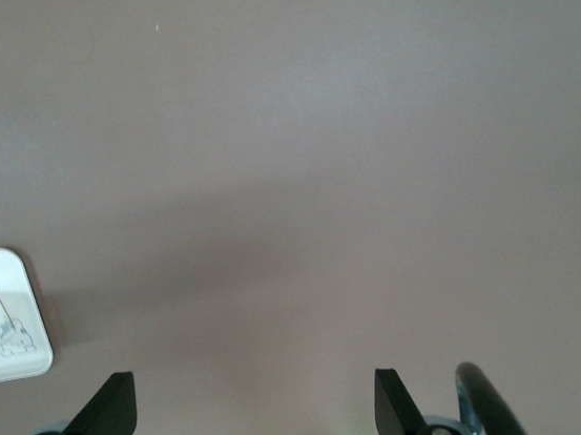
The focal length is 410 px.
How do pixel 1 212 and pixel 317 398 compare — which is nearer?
pixel 1 212

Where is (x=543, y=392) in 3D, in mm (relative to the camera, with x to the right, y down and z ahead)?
(438, 303, 699)

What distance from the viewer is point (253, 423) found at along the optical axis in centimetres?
69.8

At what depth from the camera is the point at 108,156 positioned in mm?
597

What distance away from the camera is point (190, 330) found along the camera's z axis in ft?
2.16

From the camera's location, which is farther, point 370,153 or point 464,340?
point 464,340

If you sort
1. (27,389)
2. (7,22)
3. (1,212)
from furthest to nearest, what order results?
1. (27,389)
2. (1,212)
3. (7,22)

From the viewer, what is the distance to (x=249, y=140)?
0.60 m

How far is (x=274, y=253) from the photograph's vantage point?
635 mm

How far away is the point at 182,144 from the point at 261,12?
21.4 centimetres

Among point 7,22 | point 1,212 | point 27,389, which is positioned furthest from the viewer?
point 27,389

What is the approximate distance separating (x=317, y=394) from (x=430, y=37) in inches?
23.08

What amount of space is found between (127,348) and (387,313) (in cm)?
43.2

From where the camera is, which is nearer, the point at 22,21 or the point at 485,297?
the point at 22,21

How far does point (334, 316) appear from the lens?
0.66 m

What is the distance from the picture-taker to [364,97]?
0.59 m

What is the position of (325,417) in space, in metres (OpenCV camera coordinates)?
(0.060, 0.350, 0.699)

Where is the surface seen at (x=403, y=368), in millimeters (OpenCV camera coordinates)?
(191, 255, 682)

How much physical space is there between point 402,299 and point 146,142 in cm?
46.6

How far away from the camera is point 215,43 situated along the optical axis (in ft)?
1.87

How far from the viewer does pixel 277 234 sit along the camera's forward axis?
62.9 cm

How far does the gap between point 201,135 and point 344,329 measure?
0.38m

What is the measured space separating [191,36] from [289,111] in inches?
6.71
